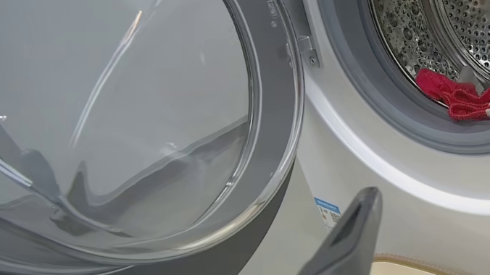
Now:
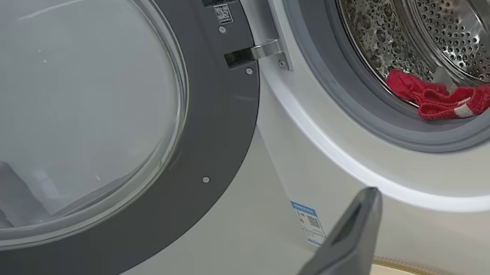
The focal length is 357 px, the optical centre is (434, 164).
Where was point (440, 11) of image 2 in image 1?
[467, 10]
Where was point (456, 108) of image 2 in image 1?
[487, 110]
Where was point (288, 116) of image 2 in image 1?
[317, 112]
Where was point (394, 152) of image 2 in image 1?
[423, 152]
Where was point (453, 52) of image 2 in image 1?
[478, 51]
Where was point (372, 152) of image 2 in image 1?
[400, 151]
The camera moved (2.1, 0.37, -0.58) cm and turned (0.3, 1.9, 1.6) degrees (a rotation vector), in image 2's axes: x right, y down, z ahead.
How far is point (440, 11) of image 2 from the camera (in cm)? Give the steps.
Same point in image 1: (467, 10)
Lens distortion: small
Corrected for the turn = (467, 10) rotated by (-0.3, -1.9, -1.6) degrees = (451, 12)
Parallax in x = 451 − 440 = 11 px
Pixels from centre = 451 − 434 = 17 px
Depth = (focal length × move right − pixels from centre × move ahead) / parallax = (357 × 2.1 − 17 × (-0.58)) / 11 = (749.7 − (-9.86)) / 11 = 759.56 / 11 = 69.1 cm
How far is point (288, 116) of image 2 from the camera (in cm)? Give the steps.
Same point in image 1: (317, 112)
Lens distortion: small
Corrected for the turn = (317, 112) rotated by (-0.3, -1.9, -1.6) degrees = (302, 117)
Parallax in x = 302 − 288 = 14 px
Pixels from centre = 302 − 434 = -132 px
Depth = (focal length × move right − pixels from centre × move ahead) / parallax = (357 × 2.1 − (-132) × (-0.58)) / 14 = (749.7 − 76.56) / 14 = 673.14 / 14 = 48.1 cm
